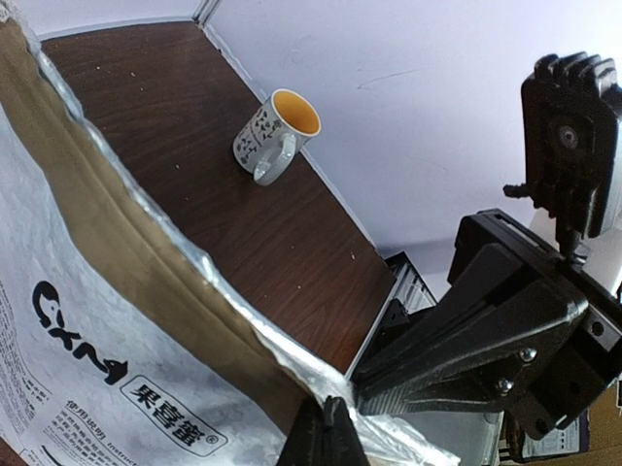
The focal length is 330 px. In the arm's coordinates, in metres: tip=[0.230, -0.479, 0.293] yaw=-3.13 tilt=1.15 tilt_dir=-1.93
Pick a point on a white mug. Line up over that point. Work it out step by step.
White mug: at (270, 141)
Spot straight below the gripper: (284, 414)
Error right in the image ≈ 0.056 m, after correcting for the viewing angle (in raw pixels, the point is left of the landing spot)
Error up in the image ≈ 0.354 m
Image right, in the arm's axes = (cos(yaw), sin(yaw)) = (cos(-3.13), sin(-3.13)) = (-1.000, -0.012)
Image up, in the arm's axes = (-sin(yaw), cos(yaw)) = (0.012, -1.000)
Move = error right · image right + error up · image up = 0.056 · (-1.000, -0.012) + 0.354 · (0.012, -1.000) = (-0.052, -0.355) m
Target = tip + move = (0.230, -0.479) + (-0.052, -0.355) = (0.178, -0.834) m
Distance to move = √((-0.052)² + (-0.355)²) = 0.359 m
Lined up to begin with (within 0.02 m)? 0.359 ≥ 0.02, so no
